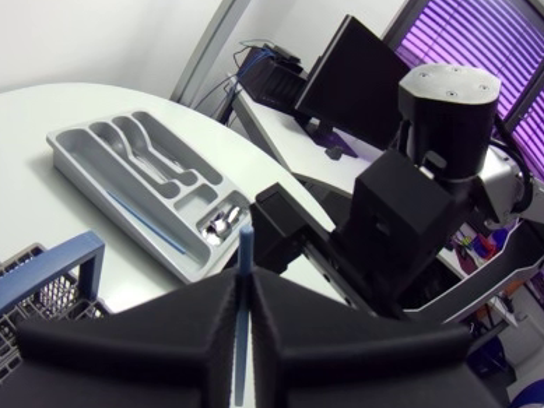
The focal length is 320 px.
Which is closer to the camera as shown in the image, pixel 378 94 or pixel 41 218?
pixel 41 218

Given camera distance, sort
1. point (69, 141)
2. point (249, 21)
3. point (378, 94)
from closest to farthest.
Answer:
point (69, 141) < point (378, 94) < point (249, 21)

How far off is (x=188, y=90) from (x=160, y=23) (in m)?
0.281

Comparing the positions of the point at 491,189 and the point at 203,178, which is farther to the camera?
the point at 203,178

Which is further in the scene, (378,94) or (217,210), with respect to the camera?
(378,94)

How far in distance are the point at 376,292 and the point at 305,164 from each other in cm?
99.5

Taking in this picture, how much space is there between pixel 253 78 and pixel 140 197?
3.269 ft

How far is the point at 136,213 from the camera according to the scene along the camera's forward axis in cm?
50.8

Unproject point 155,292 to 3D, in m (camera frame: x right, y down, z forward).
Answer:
(-0.166, 0.131, 0.426)

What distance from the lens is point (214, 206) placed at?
0.590m

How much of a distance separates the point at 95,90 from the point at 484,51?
247.9cm

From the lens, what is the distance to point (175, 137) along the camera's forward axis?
67.2 cm

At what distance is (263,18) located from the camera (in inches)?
65.27

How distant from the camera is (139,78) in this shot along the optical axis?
1035 mm

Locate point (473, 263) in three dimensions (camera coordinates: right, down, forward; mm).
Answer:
(1206, 358, 1594)

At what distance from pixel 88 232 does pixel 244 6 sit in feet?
2.793

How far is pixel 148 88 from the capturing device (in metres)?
1.140

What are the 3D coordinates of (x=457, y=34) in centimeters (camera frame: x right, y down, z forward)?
(139.2, -120.7, 178.1)

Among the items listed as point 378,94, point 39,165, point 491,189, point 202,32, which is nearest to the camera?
point 491,189

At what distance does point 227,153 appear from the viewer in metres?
0.857

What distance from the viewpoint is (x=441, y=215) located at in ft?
0.405

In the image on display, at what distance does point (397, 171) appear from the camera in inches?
5.32

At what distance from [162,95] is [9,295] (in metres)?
1.320
